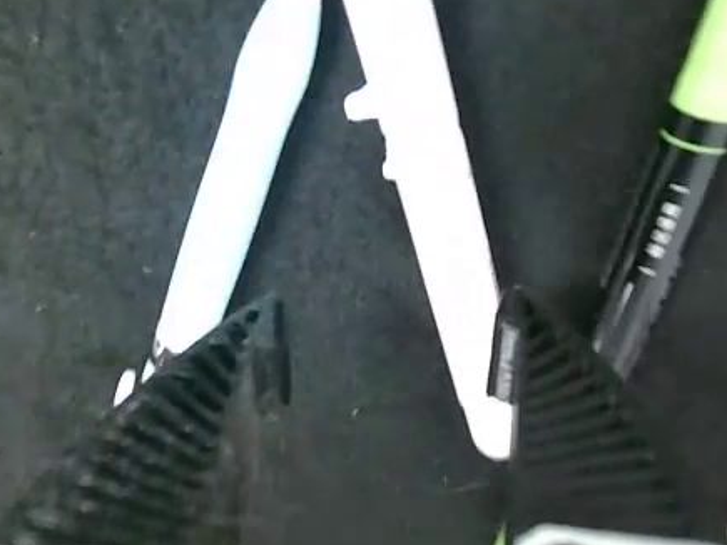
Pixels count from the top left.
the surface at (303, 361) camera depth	156 mm
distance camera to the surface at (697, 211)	128 mm
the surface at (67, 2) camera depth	119 mm
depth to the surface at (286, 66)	121 mm
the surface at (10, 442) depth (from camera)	173 mm
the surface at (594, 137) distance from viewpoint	127 mm
